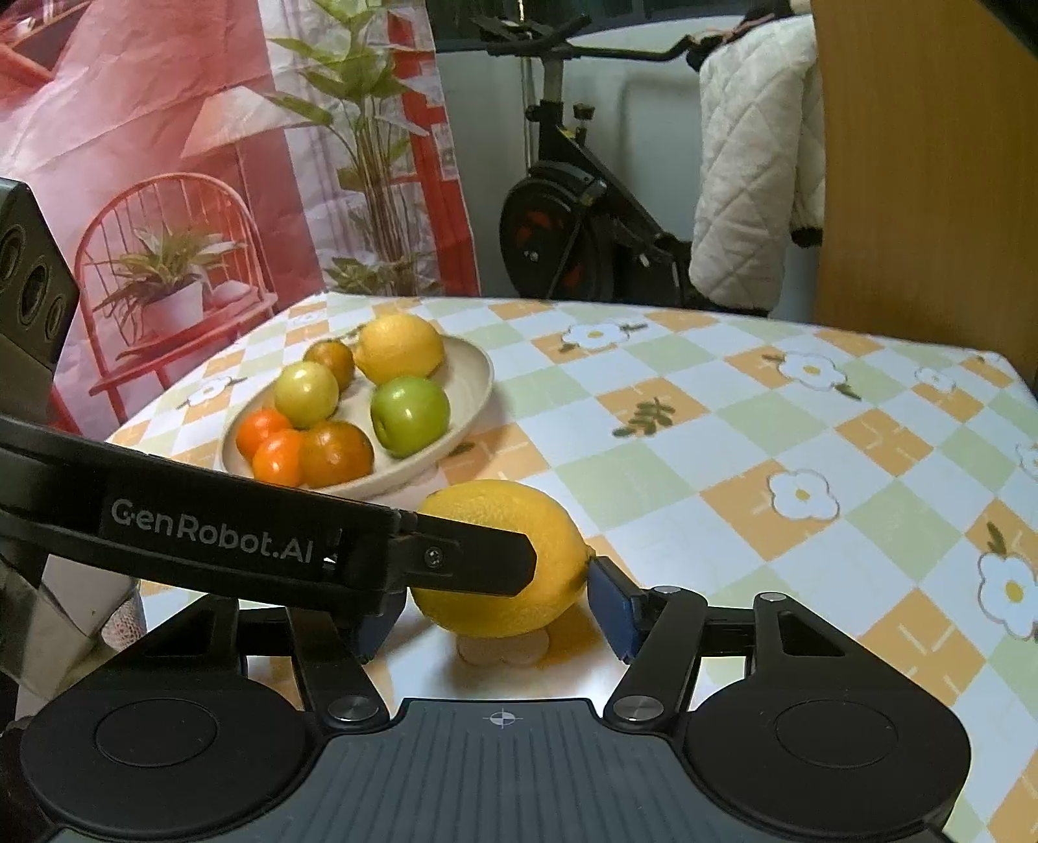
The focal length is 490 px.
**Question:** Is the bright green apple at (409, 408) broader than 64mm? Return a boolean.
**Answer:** false

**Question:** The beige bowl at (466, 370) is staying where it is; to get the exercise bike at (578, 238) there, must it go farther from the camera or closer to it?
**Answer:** closer

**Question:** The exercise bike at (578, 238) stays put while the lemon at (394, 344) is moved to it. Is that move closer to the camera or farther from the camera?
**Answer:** farther

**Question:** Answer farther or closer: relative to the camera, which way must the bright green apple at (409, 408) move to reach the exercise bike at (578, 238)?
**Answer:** farther

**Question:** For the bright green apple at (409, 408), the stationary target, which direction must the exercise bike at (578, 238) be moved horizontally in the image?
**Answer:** left

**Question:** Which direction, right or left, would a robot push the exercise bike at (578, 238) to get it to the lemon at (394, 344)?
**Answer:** left

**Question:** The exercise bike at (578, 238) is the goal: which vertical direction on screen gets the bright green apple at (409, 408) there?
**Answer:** up

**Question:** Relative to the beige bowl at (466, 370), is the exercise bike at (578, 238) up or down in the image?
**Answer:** up

